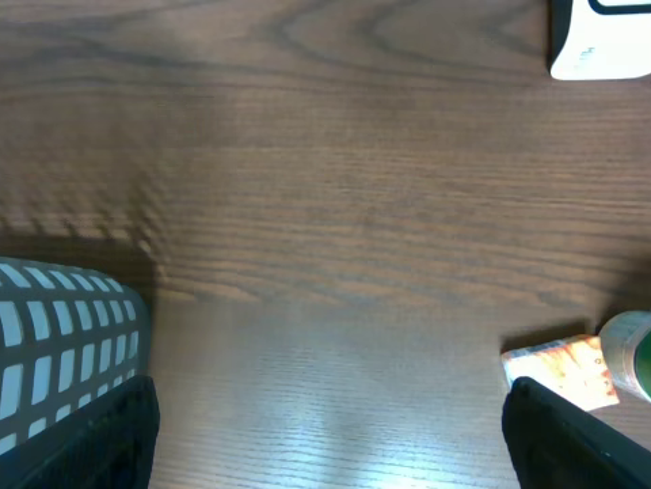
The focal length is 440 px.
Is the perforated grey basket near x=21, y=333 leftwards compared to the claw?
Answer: Yep
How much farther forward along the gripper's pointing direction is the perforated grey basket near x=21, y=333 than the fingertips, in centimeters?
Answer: 11.2 cm
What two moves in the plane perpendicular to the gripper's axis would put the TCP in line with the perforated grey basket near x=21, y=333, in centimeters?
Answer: Left 15.8 cm / down 6.9 cm
